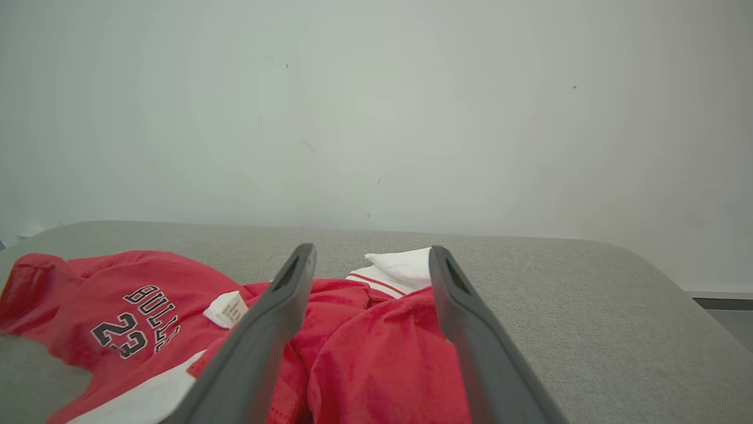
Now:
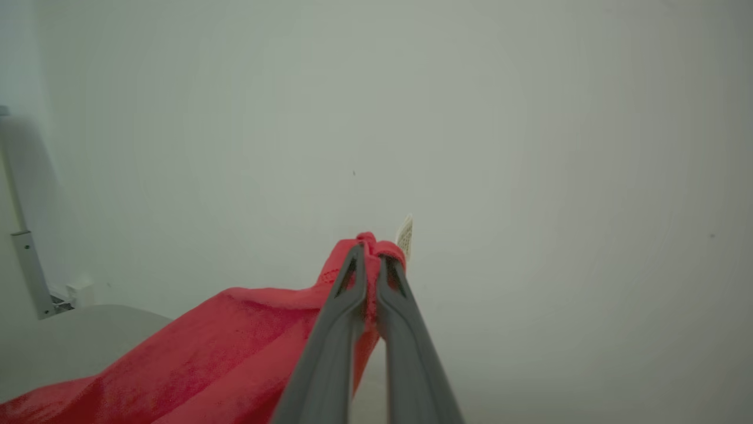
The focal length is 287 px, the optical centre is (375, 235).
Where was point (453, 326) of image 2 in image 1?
[373, 195]
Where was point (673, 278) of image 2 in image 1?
[522, 131]
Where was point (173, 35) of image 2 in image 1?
out of view
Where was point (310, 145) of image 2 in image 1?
[220, 36]
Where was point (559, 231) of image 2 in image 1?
[443, 101]
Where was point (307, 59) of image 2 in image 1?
out of view
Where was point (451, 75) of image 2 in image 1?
out of view
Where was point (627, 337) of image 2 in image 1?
[494, 181]
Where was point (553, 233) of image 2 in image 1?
[439, 104]
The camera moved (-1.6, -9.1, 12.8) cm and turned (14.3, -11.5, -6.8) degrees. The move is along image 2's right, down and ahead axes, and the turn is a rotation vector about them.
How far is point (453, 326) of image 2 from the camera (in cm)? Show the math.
Same point in image 1: (373, 195)
Lens distortion: small
Corrected for the turn = (373, 195) rotated by (-14.3, 11.5, 6.8) degrees = (432, 271)
Parallax in y = 271 - 326 = -55 px
Pixels from centre = 271 - 235 = 36 px
Depth = (focal length * move down - pixels from centre * move ahead) / parallax = (287 * (-9.1) - 36 * 12.8) / (-55) = (-2611.7 - 460.8) / (-55) = -3072.5 / (-55) = 55.9 cm
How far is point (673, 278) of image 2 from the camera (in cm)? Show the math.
Same point in image 1: (522, 131)
Lens distortion: too large to triangulate
Depth by eye ~ 40.4 cm
